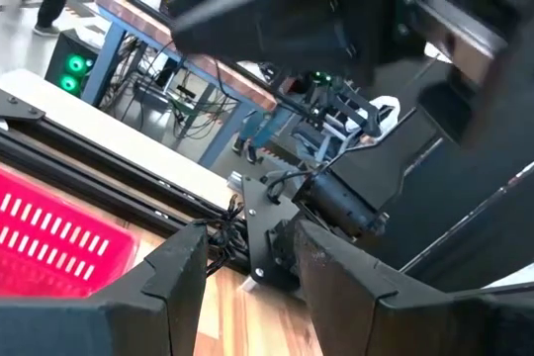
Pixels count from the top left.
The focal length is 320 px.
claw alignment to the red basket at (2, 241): Left by 7 inches, down by 2 inches.
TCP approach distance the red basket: 4 inches.
